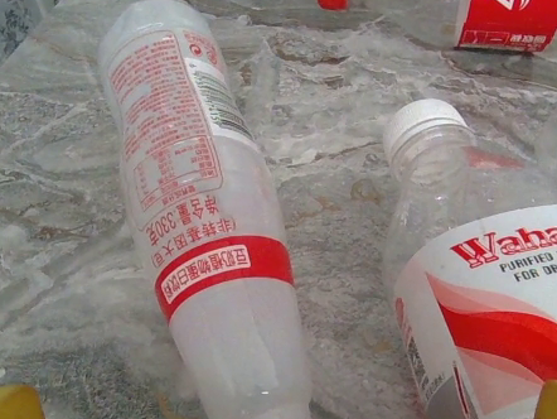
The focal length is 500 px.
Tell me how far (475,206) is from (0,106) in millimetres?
270

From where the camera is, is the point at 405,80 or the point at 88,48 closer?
the point at 405,80

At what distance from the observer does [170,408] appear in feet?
0.538

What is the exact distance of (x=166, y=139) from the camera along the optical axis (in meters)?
0.169

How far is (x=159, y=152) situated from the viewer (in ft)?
0.550

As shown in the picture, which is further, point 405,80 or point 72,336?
point 405,80

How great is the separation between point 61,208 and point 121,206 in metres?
0.029

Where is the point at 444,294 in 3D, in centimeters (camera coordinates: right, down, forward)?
(4.3, 2.2, 12.8)

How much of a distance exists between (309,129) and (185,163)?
0.350 ft

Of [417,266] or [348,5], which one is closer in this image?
[417,266]

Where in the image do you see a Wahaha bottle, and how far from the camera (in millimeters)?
[524,327], 112 millimeters

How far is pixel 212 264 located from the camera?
14.7 centimetres

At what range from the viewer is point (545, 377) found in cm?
10.6

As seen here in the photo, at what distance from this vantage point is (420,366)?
13.4 cm

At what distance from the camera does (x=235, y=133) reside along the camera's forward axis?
17.8cm

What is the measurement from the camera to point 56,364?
17.7cm

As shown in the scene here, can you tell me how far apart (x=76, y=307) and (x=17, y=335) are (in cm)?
2.4

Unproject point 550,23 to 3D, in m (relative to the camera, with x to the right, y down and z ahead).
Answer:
(0.140, -0.095, 0.255)
